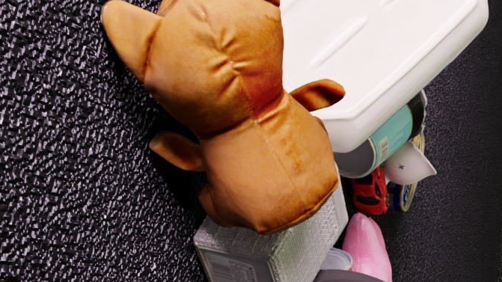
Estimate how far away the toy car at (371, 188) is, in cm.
89.5
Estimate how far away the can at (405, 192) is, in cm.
103.5
